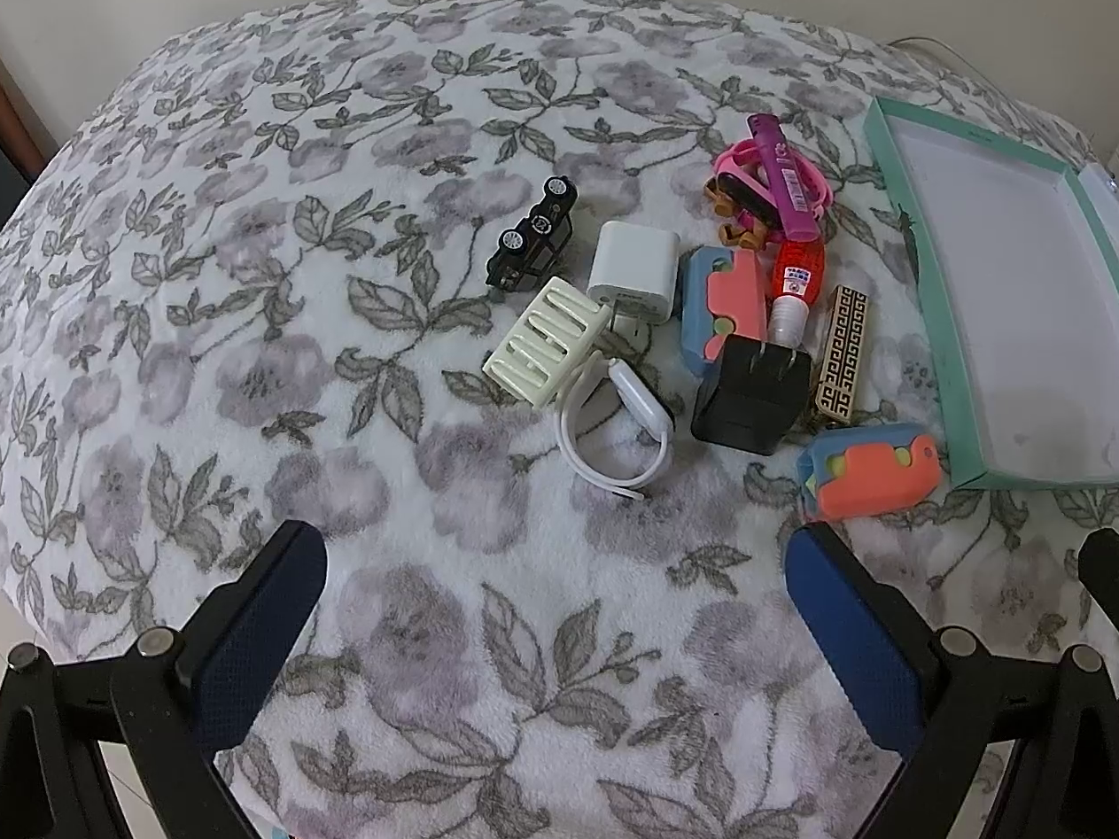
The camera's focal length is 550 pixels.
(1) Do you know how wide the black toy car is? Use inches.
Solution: 1.1 inches
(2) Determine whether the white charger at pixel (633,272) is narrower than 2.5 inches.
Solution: Yes
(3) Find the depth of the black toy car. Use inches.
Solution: 10.6 inches
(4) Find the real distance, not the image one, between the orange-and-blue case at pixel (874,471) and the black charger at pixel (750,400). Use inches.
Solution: 2.9 inches
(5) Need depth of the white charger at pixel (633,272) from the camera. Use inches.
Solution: 10.2 inches
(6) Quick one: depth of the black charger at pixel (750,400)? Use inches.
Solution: 8.0 inches
